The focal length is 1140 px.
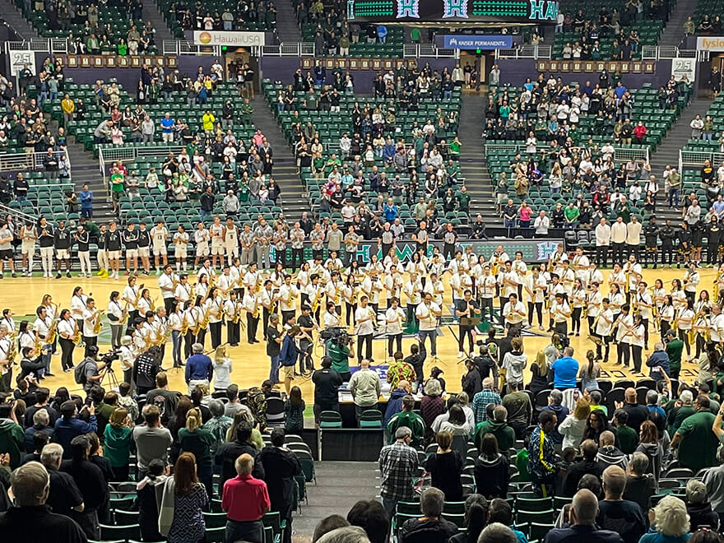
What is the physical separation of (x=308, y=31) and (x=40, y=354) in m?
28.0

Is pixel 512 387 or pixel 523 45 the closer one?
pixel 512 387

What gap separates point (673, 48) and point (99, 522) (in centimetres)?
3791

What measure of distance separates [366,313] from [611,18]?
91.5 ft

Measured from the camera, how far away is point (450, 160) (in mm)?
39315

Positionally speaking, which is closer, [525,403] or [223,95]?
[525,403]

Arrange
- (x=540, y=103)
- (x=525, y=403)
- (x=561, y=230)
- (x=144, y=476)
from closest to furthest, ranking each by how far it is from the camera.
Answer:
(x=144, y=476)
(x=525, y=403)
(x=561, y=230)
(x=540, y=103)

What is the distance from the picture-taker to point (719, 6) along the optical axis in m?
46.3

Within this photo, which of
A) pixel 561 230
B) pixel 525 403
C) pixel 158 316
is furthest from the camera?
pixel 561 230

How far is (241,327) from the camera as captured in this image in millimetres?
26195

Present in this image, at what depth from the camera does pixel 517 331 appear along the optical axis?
23327 millimetres

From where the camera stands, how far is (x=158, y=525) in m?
10.7

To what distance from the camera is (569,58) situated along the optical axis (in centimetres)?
4486

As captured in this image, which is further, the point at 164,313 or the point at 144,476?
the point at 164,313

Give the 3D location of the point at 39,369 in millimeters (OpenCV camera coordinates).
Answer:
(-5726, 1745, 20467)

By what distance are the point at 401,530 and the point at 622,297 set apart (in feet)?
46.9

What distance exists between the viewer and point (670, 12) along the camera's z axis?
47.4 m

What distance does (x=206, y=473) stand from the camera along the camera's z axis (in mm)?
13216

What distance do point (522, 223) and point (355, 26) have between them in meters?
15.3

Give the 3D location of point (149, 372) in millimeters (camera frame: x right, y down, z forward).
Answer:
(-3523, 1671, 19049)

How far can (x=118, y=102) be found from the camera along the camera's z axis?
4063 cm

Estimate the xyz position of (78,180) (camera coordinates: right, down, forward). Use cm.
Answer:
(-928, -298, 3775)

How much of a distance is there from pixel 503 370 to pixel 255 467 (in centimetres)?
790
